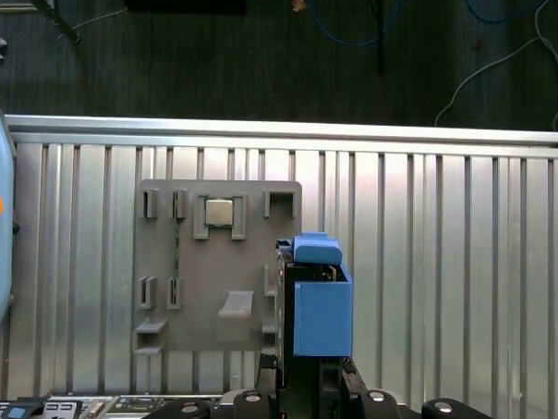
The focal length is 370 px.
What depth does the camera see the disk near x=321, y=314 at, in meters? 0.123 meters, roughly.
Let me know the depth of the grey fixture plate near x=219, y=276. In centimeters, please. Approximately 46.3 centimeters.
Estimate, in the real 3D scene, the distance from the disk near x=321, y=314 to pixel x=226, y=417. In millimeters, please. I get 43 millimeters.
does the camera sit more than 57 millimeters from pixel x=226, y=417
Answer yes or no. Yes.
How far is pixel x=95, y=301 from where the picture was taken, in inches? Estimated at 18.2 inches.
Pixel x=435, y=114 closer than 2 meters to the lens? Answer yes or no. Yes.
